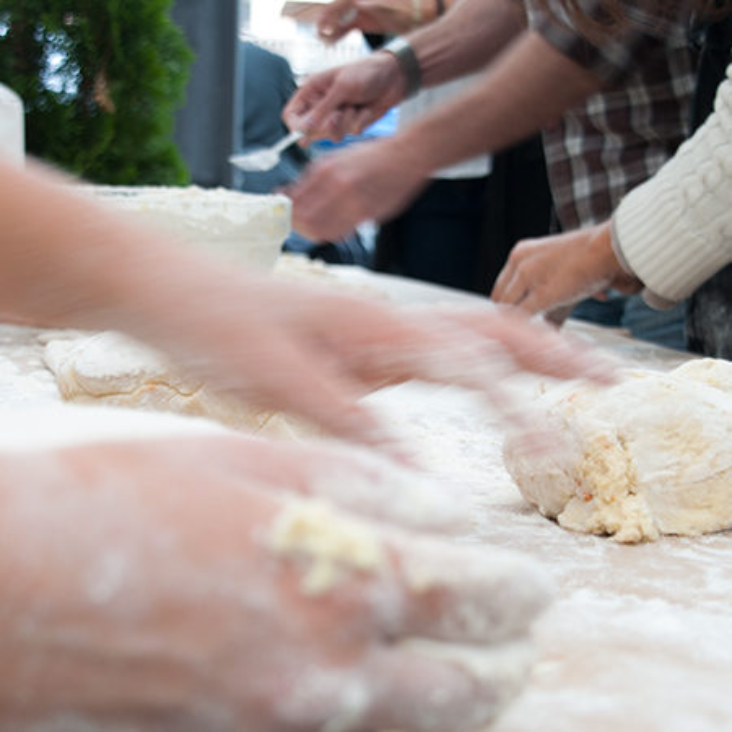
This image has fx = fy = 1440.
Measured from the camera, the black wristwatch is 4.9 ft away.
